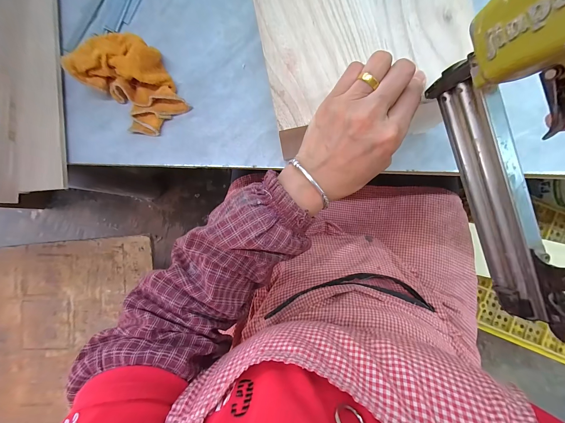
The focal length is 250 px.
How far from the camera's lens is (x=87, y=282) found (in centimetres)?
59.6

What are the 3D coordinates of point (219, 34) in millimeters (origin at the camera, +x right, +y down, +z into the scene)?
(-89, -251, 348)

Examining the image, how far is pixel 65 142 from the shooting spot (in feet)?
1.159

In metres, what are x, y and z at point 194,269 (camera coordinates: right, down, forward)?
(-0.082, 0.054, 0.229)

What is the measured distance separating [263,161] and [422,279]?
0.301m

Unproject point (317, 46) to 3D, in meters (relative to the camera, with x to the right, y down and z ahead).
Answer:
(0.033, -0.154, 0.229)

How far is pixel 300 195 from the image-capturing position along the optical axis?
0.713 ft

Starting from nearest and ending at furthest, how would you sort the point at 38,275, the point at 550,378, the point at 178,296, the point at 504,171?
1. the point at 504,171
2. the point at 178,296
3. the point at 38,275
4. the point at 550,378

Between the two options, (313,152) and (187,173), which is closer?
(313,152)

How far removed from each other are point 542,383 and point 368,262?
48.40 inches

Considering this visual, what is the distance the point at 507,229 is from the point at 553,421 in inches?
4.63

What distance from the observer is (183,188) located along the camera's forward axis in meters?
1.058

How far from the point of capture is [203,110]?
0.347 metres

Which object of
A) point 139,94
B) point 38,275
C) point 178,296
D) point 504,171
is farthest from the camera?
point 38,275

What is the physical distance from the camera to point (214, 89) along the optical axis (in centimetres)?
34.7

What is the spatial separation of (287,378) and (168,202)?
1.035 m

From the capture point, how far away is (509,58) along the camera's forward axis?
5.12 inches

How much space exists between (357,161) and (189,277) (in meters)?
0.180

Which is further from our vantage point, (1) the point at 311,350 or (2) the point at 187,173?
(2) the point at 187,173

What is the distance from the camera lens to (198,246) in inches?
8.90

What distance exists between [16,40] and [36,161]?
0.158 m

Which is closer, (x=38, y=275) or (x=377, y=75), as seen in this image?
(x=377, y=75)

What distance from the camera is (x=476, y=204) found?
20.3cm
